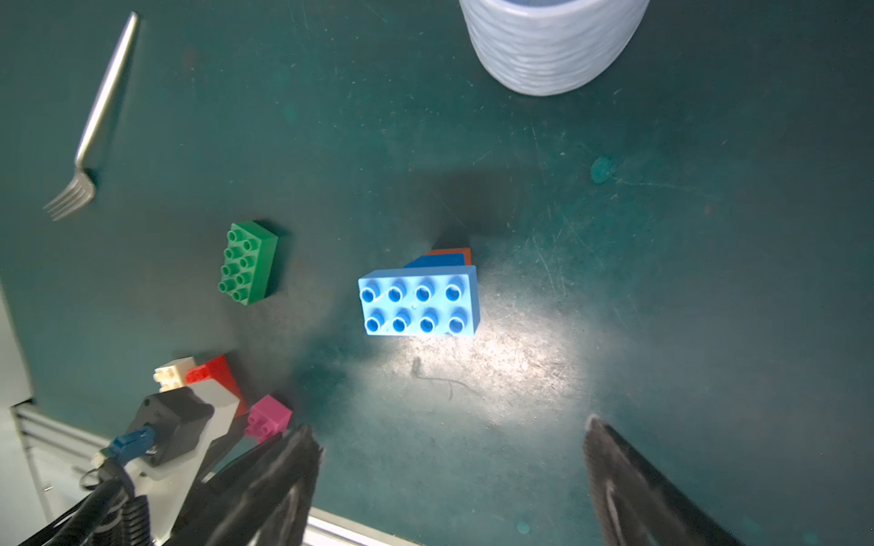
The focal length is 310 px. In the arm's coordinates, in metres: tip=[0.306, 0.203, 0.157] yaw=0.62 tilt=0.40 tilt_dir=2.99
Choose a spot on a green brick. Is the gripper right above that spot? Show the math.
Green brick: pixel (249, 262)
Where the gripper would land: (500, 302)
Gap right in the image ~ -0.221 m
Gap up in the image ~ 0.019 m
Image right, in the arm's axes = (cos(yaw), sin(yaw)) = (cos(0.62), sin(0.62)) = (0.814, 0.581)
Image up, in the arm's axes = (-sin(yaw), cos(yaw)) = (-0.581, 0.814)
Move = gap right * image right + gap up * image up = -0.221 * (0.814, 0.581) + 0.019 * (-0.581, 0.814) = (-0.191, -0.113) m
New position = tip + move = (0.306, 0.203) + (-0.191, -0.113) = (0.115, 0.090) m
Length of the move = sqrt((-0.191)**2 + (-0.113)**2) = 0.222 m
Lined up (within 0.02 m)? 0.222 >= 0.02, so no
